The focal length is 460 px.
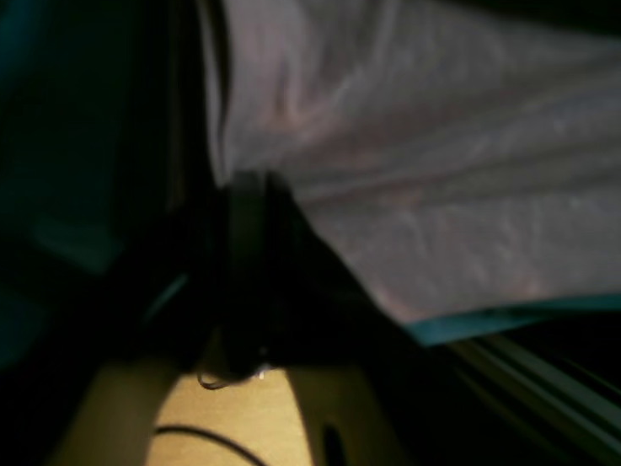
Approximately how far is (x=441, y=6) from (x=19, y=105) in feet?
0.362

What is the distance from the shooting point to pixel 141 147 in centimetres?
11.4

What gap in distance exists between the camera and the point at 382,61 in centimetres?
12.5

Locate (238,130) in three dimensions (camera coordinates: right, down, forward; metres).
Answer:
(-0.018, -0.025, 0.111)

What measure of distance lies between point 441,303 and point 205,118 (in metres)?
0.095

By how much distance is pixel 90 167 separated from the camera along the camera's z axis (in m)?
0.111

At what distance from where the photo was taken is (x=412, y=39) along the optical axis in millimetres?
127

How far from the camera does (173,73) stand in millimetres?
108

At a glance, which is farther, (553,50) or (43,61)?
(553,50)

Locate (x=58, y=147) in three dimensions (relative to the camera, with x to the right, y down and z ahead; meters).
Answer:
(-0.063, -0.021, 0.107)

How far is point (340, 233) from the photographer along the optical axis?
0.139 meters

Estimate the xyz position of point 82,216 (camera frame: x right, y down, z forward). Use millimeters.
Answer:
(-60, -4, 114)

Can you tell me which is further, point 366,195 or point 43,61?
point 366,195

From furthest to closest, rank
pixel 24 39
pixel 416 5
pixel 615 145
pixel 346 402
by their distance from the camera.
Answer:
pixel 615 145
pixel 416 5
pixel 24 39
pixel 346 402

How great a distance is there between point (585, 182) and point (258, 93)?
0.114m

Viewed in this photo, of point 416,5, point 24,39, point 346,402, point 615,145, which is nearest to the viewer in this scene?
point 346,402

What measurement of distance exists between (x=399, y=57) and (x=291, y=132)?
0.036 metres

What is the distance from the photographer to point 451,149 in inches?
5.49

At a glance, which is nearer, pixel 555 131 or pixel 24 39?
pixel 24 39

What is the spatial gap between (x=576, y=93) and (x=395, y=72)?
60mm

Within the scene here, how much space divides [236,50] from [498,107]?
0.259 ft

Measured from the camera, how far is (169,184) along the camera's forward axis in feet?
0.390

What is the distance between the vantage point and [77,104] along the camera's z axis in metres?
0.106
